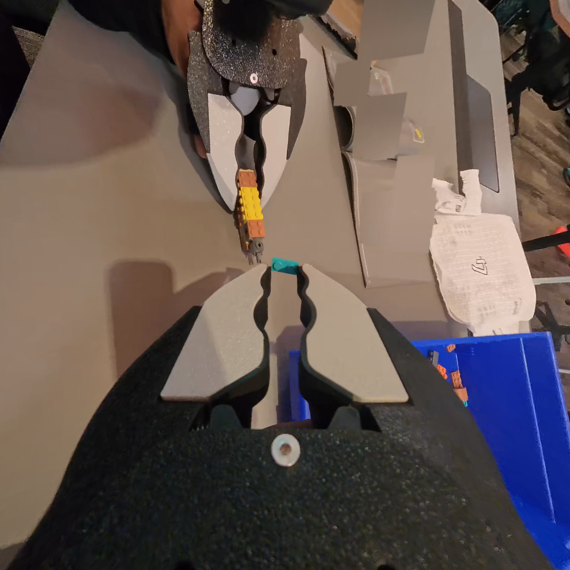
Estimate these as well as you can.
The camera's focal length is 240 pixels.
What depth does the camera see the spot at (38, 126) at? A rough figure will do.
It's 8 in away.
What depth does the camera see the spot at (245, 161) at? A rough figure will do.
It's 11 in away.
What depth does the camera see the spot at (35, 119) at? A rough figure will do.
It's 8 in away.
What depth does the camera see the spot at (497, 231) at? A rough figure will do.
It's 15 in away.
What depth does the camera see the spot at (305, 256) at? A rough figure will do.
It's 11 in away.
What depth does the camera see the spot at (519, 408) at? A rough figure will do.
It's 11 in away.
